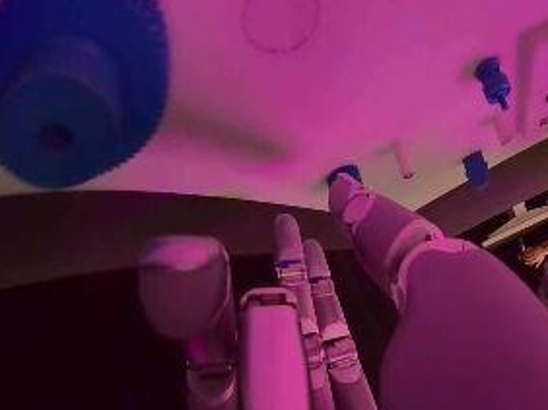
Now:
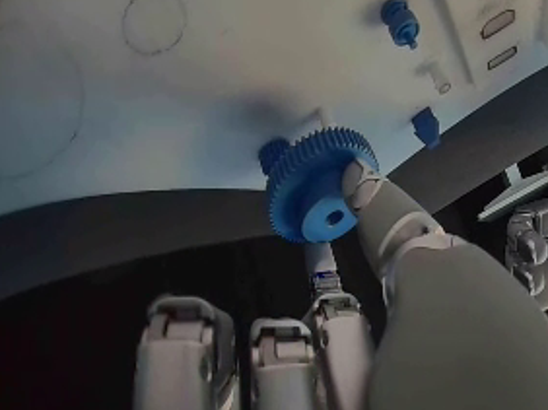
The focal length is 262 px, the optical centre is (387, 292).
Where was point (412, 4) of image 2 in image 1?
[503, 67]
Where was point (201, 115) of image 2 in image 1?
[294, 129]
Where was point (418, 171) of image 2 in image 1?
[447, 201]
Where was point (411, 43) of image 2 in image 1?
[502, 103]
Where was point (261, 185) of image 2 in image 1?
[324, 206]
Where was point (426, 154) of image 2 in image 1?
[463, 189]
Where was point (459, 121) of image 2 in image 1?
[499, 163]
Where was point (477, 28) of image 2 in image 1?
[545, 92]
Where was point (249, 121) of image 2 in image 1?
[335, 143]
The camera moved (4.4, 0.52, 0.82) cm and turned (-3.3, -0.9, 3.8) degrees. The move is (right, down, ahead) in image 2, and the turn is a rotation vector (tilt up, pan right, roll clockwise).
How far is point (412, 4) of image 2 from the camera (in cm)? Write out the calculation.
Same point in image 1: (503, 67)
Lens distortion: too large to triangulate
Depth ≈ 9.7 cm
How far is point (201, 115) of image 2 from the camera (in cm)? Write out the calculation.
Same point in image 1: (294, 129)
Lens distortion: too large to triangulate
Depth ≈ 9.5 cm
